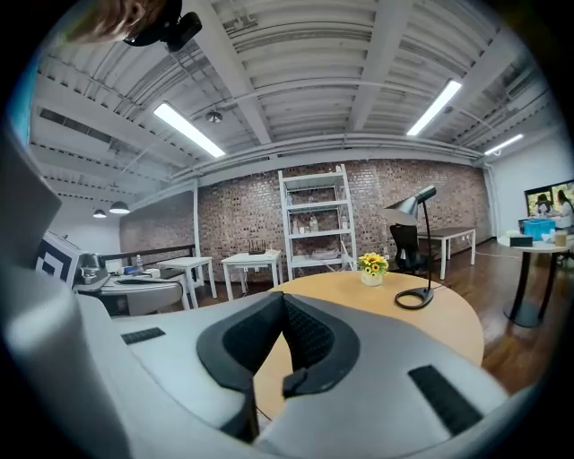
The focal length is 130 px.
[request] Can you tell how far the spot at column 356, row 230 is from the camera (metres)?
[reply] 2.46 m
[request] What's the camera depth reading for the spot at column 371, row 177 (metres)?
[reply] 2.43 m
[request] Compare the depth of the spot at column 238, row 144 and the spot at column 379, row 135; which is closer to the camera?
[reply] The spot at column 379, row 135
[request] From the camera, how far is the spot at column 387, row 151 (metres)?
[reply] 2.33 m
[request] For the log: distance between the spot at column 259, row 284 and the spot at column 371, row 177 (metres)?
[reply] 3.30 m
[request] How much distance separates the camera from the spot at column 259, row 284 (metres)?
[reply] 2.75 m
